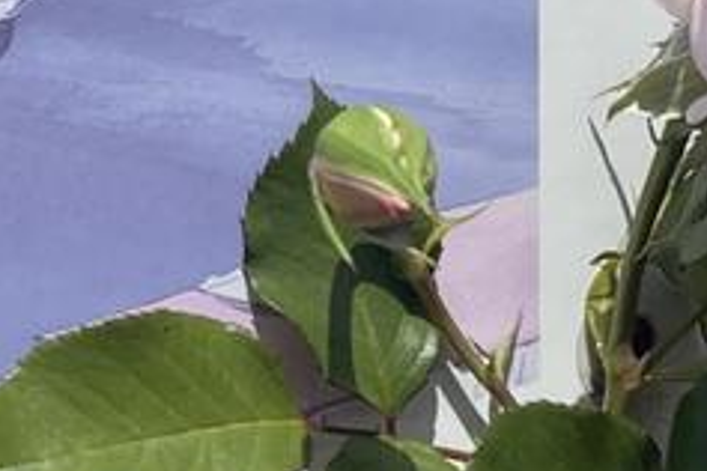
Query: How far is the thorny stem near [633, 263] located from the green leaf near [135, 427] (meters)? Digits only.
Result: 0.110
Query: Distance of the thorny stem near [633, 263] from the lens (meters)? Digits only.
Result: 0.860
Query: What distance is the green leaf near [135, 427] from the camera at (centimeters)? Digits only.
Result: 82.9
